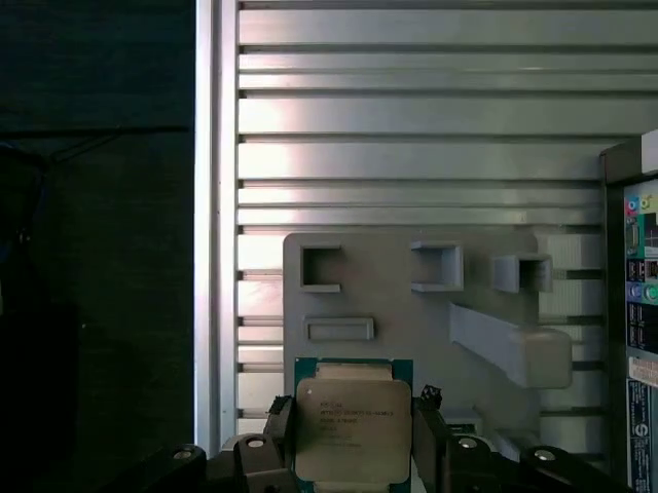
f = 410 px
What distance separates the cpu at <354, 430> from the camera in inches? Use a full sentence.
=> The cpu at <354, 430> has a depth from the camera of 5.9 inches.
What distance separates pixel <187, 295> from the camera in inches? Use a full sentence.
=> Pixel <187, 295> has a depth from the camera of 46.3 inches.
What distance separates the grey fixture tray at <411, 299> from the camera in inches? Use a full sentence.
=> The grey fixture tray at <411, 299> has a depth from the camera of 13.6 inches.
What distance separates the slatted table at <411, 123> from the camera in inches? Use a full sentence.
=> The slatted table at <411, 123> has a depth from the camera of 14.0 inches.
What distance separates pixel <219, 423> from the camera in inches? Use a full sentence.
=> Pixel <219, 423> has a depth from the camera of 14.0 inches.
